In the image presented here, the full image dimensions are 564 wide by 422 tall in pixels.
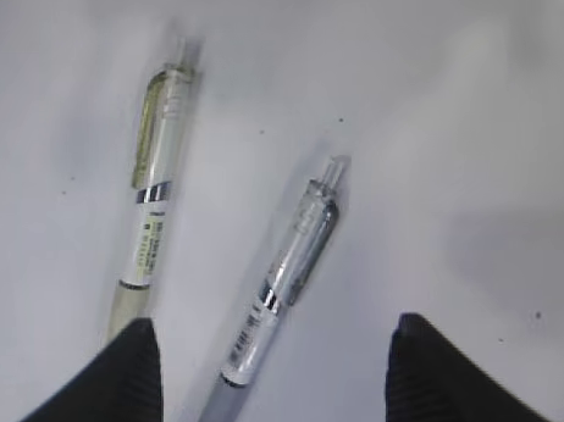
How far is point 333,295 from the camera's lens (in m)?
0.233

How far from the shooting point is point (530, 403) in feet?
0.785

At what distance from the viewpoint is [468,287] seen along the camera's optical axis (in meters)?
0.231

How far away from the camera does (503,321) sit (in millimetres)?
233

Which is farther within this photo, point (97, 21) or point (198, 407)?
point (198, 407)

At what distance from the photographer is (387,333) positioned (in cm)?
23.6

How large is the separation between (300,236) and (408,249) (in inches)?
1.67

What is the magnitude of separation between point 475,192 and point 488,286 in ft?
0.121

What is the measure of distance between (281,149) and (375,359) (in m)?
0.091

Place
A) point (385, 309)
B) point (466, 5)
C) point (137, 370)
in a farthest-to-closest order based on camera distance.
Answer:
point (385, 309), point (466, 5), point (137, 370)

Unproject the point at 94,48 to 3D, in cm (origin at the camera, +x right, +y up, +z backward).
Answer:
(-6.9, 6.0, -22.0)

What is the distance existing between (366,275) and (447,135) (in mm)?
60

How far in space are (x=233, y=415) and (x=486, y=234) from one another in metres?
0.121

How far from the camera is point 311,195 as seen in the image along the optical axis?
0.722 ft

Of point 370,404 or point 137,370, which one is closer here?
point 137,370

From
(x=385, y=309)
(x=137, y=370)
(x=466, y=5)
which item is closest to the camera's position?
(x=137, y=370)

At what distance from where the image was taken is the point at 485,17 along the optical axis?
8.41 inches

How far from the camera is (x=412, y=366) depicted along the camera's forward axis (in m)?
0.102

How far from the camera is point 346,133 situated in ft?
0.730

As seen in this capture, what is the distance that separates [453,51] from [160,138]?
110mm

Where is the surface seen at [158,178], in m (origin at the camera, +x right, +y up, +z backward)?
(-0.045, 0.012, -0.218)

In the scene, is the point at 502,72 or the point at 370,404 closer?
the point at 502,72

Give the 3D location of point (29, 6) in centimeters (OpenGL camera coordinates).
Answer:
(-9.2, 7.5, -21.9)
